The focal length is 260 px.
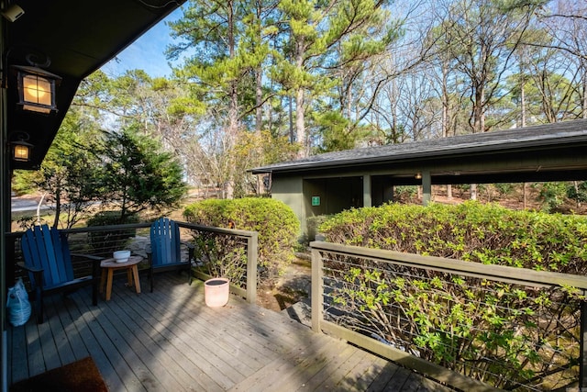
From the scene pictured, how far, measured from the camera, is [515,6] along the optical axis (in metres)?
11.0

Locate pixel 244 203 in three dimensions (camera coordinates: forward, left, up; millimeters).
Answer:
(4195, 785, -117)

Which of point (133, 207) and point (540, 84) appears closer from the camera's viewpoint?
point (133, 207)

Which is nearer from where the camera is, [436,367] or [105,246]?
[436,367]

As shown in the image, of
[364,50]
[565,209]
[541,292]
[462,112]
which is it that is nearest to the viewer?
[541,292]

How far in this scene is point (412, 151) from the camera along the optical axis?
236 inches

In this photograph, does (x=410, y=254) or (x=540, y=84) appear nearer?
(x=410, y=254)

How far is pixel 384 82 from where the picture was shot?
15898 millimetres

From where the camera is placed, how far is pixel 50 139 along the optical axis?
171 inches

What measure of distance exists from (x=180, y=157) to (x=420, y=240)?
11983mm

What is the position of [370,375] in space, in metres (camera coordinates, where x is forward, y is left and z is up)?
(2.03, -0.59, -1.38)

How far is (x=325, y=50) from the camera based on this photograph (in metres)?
11.2

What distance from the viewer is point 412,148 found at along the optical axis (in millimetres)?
6832

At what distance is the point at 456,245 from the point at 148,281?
4240mm

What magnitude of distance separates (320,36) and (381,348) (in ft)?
42.7

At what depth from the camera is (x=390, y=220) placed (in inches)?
105

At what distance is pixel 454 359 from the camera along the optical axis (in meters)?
2.00

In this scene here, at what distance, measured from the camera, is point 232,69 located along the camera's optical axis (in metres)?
10.6

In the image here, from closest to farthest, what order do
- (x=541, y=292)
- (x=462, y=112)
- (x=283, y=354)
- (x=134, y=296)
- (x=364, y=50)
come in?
(x=541, y=292) → (x=283, y=354) → (x=134, y=296) → (x=364, y=50) → (x=462, y=112)

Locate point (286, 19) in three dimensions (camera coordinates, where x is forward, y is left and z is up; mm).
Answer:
(12211, 320, 8198)

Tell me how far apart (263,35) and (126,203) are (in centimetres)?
1013

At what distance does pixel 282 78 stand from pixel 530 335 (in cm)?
1090

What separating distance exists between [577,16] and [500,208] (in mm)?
14292
